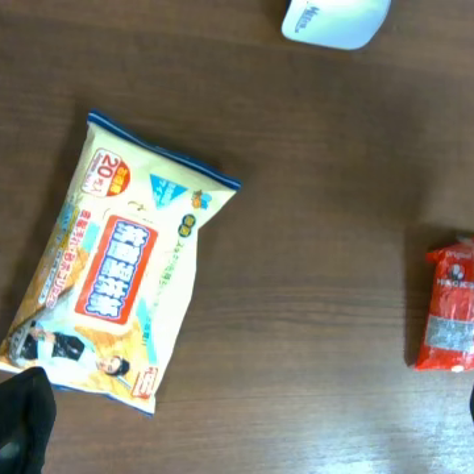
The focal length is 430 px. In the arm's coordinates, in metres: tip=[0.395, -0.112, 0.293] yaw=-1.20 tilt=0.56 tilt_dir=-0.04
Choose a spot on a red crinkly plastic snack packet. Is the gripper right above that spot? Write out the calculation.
Red crinkly plastic snack packet: at (468, 340)
Where the gripper would land: (183, 292)
Error right in the image: about 0.275 m
Error up in the image: about -0.047 m
Image right, in the arm's axes = (cos(yaw), sin(yaw)) = (cos(-1.20), sin(-1.20)) = (0.362, -0.932)
Image up, in the arm's axes = (-sin(yaw), cos(yaw)) = (0.932, 0.362)
Move = error right * image right + error up * image up = 0.275 * (0.362, -0.932) + (-0.047) * (0.932, 0.362) = (0.056, -0.273) m
Target = tip + move = (0.395, -0.112) + (0.056, -0.273) = (0.451, -0.385) m
Length of the move = sqrt(0.056^2 + (-0.273)^2) = 0.279 m
Lined up (within 0.02 m)? 0.279 >= 0.02, so no
